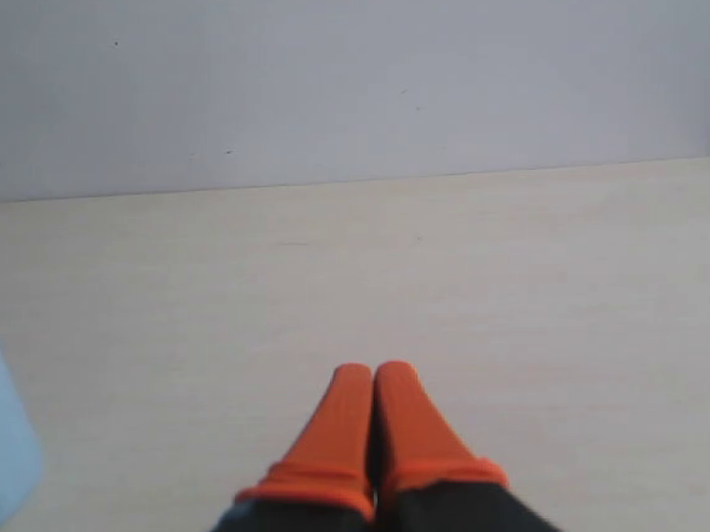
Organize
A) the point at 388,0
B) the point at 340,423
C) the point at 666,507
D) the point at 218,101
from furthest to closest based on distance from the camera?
1. the point at 218,101
2. the point at 388,0
3. the point at 666,507
4. the point at 340,423

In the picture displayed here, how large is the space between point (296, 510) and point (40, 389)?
1.368 feet

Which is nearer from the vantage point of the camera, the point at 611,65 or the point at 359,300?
the point at 359,300

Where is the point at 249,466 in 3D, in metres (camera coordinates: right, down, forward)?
(-0.061, 0.115, 0.363)

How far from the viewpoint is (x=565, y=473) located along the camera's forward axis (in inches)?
13.62

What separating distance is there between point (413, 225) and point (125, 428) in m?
0.32

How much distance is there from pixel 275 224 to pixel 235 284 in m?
0.11

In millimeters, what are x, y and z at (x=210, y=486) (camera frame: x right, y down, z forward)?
(-80, 122, 352)

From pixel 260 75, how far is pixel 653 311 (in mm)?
433

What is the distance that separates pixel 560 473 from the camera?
0.35 meters

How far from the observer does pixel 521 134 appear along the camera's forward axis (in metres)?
0.68

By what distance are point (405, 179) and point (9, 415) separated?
1.545 feet

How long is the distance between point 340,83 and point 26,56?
1.033 ft

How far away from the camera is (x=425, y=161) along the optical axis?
2.278 ft

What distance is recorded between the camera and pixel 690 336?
1.442ft

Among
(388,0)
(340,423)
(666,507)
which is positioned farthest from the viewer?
(388,0)

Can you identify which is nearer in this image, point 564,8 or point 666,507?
point 666,507

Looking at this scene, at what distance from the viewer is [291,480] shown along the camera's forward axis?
0.08m

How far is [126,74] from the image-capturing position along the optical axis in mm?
633

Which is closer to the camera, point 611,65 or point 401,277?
point 401,277

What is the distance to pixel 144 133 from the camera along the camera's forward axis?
668 mm

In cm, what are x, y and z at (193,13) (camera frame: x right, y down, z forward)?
(-15.9, -24.9, 60.2)

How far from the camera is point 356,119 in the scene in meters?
0.66
